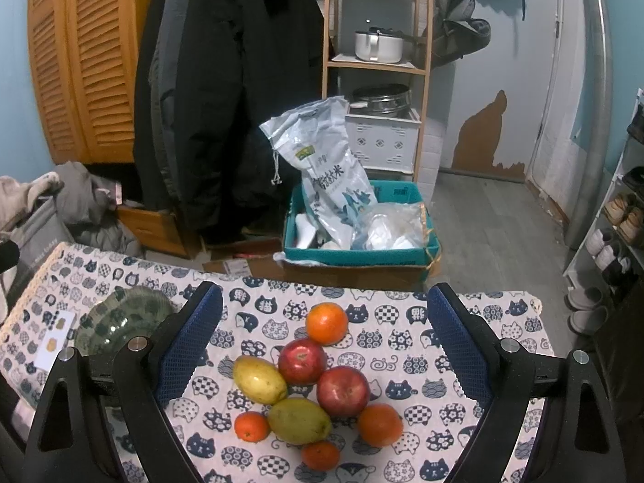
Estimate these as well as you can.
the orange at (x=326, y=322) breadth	6.2 cm.
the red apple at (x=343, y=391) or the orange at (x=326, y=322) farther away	The orange.
